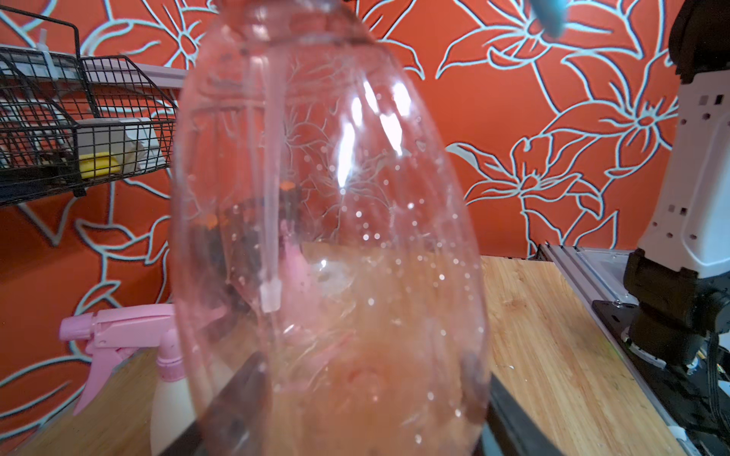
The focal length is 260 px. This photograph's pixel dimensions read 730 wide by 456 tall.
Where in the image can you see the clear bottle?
(336, 197)

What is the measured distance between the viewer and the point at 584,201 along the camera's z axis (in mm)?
599

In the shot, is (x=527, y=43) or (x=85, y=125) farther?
(x=527, y=43)

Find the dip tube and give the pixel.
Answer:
(271, 197)

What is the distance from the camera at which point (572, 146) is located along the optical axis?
0.567 meters

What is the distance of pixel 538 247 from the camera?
66.5cm

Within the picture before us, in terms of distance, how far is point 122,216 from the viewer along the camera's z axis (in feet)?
1.339

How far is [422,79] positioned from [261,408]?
64.9 cm

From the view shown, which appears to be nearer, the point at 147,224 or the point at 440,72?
the point at 147,224

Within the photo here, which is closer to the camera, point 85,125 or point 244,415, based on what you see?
point 244,415

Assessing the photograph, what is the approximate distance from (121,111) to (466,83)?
636 millimetres

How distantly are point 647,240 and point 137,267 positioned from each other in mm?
772

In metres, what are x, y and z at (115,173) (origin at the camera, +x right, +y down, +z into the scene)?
(-0.282, -0.049, 0.282)

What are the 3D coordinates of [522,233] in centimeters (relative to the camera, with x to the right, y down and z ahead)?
(39.7, 3.2, 66.4)

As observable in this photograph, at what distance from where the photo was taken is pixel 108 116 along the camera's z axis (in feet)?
1.169

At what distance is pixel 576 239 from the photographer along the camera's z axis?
2.077 ft

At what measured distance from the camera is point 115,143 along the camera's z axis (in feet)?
0.855

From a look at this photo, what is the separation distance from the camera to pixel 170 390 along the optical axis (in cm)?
20.7

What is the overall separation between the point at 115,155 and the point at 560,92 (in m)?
0.747
